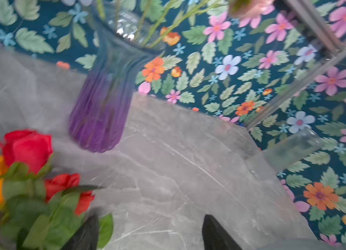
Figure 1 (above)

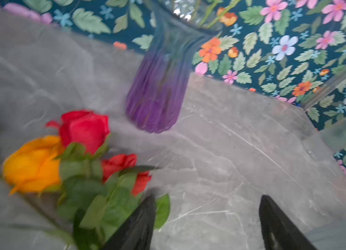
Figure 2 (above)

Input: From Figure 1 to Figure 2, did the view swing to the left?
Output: yes
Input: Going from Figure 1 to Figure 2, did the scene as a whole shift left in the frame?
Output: no
